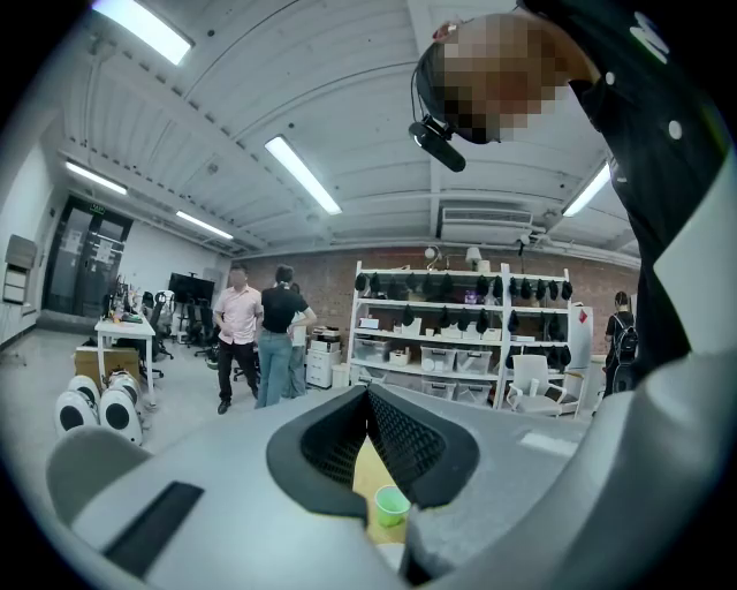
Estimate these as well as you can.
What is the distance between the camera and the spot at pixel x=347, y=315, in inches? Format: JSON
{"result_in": 123.9}
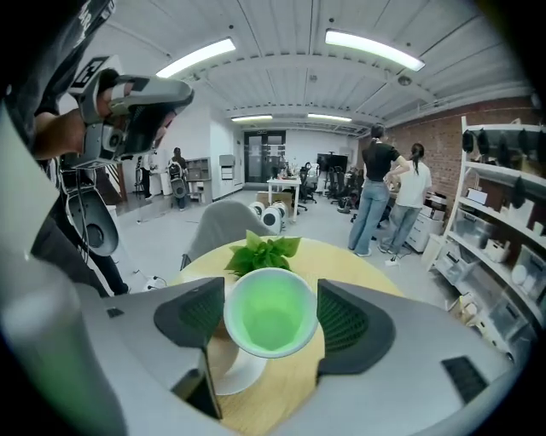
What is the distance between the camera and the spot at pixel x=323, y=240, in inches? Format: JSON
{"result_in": 75.6}
